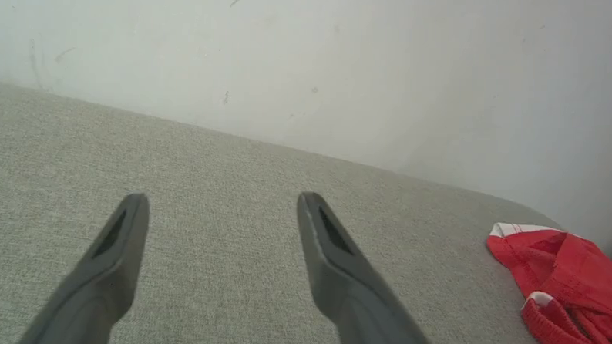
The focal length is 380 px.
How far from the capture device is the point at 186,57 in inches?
19.22

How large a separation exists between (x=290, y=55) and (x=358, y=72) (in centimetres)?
10.7

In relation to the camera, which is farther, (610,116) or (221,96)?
(610,116)

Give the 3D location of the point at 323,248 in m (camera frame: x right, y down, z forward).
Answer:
(0.003, 0.017, 0.086)

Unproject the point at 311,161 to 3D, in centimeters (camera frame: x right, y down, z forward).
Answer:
(0.5, -1.1, 42.7)

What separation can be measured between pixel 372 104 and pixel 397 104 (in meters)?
0.041

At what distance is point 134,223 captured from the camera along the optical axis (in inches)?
3.39

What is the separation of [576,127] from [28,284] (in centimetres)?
85.7

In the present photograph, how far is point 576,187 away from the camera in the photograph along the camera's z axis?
855 millimetres

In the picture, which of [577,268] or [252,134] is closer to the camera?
[577,268]

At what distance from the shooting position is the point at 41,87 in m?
0.454

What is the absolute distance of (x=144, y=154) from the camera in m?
0.302

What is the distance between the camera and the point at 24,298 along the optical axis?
6.38 inches

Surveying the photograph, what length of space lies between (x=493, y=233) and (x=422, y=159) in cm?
28.9

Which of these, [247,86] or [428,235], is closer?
[428,235]

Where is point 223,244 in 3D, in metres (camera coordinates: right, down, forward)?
(-0.055, 0.048, 0.250)

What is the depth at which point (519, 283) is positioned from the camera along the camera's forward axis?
378 millimetres

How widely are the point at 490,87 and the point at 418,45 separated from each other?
6.24 inches

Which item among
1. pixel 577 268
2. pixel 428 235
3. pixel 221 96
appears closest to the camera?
pixel 577 268

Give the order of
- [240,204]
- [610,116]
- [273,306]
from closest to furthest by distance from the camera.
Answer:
1. [273,306]
2. [240,204]
3. [610,116]

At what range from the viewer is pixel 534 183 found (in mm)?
814

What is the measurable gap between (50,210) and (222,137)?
8.08 inches

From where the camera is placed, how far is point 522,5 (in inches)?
22.72
